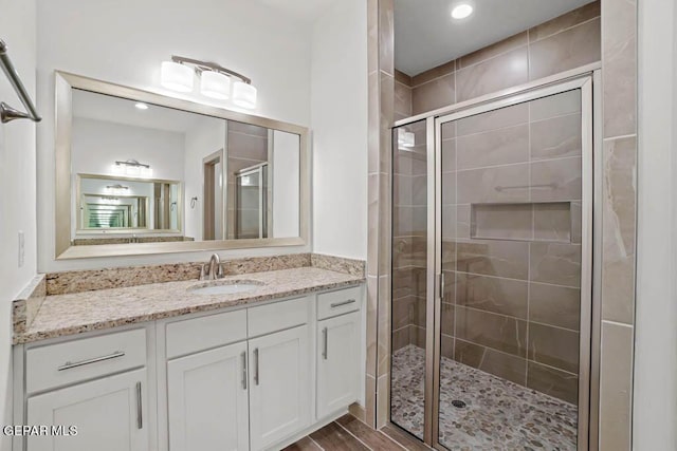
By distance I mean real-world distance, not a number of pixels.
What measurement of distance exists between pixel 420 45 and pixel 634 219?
2.10 m

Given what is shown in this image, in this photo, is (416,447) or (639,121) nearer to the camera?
(639,121)

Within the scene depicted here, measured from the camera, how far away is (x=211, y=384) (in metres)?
1.32

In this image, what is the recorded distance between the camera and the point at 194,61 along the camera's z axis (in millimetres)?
1803

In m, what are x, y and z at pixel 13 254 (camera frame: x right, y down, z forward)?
(-1.02, 0.09, 0.95)

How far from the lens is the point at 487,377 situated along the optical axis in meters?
1.95

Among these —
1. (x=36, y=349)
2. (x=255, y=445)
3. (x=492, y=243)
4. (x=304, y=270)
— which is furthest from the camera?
(x=304, y=270)

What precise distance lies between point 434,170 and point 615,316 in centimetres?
98

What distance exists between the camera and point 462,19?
2188mm

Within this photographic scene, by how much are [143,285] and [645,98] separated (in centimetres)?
227

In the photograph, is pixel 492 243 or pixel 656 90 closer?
pixel 656 90

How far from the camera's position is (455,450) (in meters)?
1.60

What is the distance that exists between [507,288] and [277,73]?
6.78 feet

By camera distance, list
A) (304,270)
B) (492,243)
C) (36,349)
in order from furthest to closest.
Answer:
(304,270) → (492,243) → (36,349)

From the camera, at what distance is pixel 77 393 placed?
103 centimetres

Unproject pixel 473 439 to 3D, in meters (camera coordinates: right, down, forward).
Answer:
(0.73, 1.16, 1.65)

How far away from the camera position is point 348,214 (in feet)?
6.64

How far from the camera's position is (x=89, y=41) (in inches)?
59.7

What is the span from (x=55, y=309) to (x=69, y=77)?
42.9 inches

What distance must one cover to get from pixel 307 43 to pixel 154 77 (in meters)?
1.16

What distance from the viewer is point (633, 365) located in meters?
1.04

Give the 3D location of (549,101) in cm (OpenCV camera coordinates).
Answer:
(90, -53, 130)
